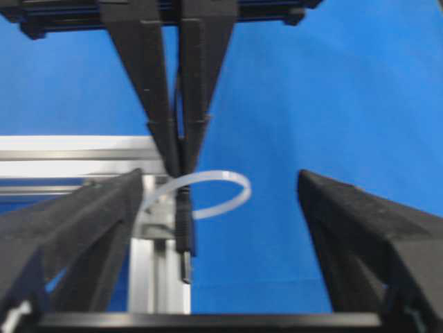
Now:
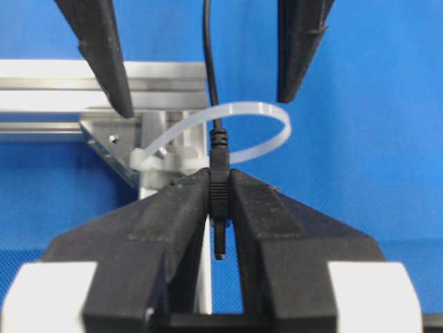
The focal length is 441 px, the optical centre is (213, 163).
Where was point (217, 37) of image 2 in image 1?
hidden
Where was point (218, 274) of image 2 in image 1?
[196, 310]
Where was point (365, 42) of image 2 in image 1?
[320, 113]
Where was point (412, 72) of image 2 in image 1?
[359, 137]
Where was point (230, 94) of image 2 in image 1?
[207, 159]
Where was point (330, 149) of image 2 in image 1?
[290, 203]
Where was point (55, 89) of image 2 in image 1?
[63, 159]
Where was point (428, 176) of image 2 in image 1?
hidden
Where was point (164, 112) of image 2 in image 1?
[151, 176]
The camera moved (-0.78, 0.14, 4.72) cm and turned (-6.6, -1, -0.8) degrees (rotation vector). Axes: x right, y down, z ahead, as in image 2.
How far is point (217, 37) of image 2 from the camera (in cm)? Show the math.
Match in image 1: hidden, so can't triangulate
Estimated depth ≈ 26.3 cm
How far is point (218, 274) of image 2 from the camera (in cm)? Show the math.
Match in image 1: (196, 310)
Lens distortion: small
Corrected for the turn = (196, 310) rotated by (6.6, 1, 0.8) degrees = (202, 255)
Parallax in y = 255 − 274 = -19 px
Pixels from centre = 255 − 163 = 92 px
Depth = (focal length × move down − pixels from centre × move ahead) ÷ parallax = (441 × 0.14 − 92 × 4.72) ÷ (-19) = (61.74 − 434.24) ÷ (-19) = -372.5 ÷ (-19) = 19.6 cm
